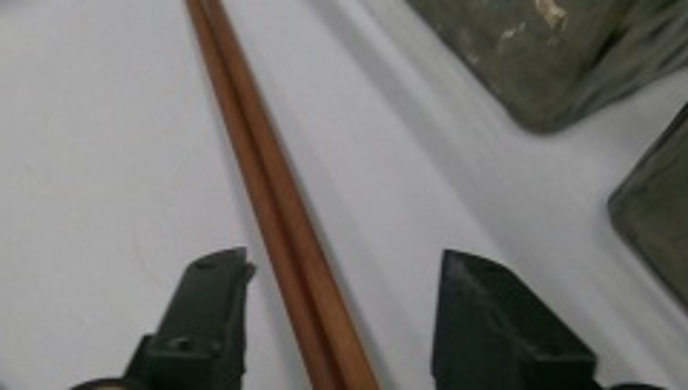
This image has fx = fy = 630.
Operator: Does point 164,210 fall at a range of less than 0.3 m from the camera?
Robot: Yes
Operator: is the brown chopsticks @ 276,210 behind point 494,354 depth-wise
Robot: Yes
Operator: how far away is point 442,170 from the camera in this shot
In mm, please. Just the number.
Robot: 190
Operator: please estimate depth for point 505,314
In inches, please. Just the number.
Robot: 3.1
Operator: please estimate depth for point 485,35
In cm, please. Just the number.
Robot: 19.5
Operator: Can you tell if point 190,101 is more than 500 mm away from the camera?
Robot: No
